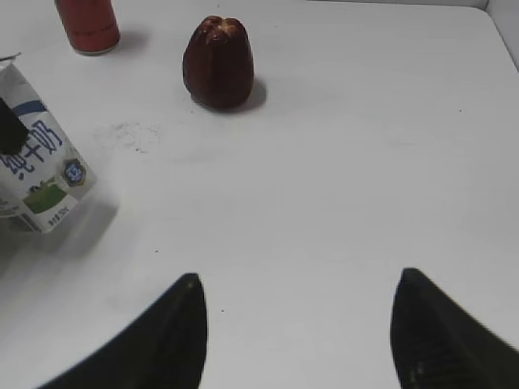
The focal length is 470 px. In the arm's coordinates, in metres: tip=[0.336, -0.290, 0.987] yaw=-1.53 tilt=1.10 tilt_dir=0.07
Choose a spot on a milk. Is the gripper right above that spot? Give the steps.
Milk: at (38, 162)
Going straight down, the gripper lands: below the picture
Error right in the picture ≈ -0.186 m
Error up in the picture ≈ 0.181 m
Picture right, in the arm's axes = (cos(yaw), sin(yaw)) = (cos(-1.53), sin(-1.53)) = (0.041, -0.999)
Picture up, in the arm's axes = (-sin(yaw), cos(yaw)) = (0.999, 0.041)
Move = error right * picture right + error up * picture up = -0.186 * (0.041, -0.999) + 0.181 * (0.999, 0.041) = (0.173, 0.193) m
Goal = tip + move = (0.336, -0.290) + (0.173, 0.193) = (0.509, -0.097) m
Distance to move = sqrt(0.173^2 + 0.193^2) = 0.259 m
Lined up (within 0.02 m)? 0.259 >= 0.02, so no
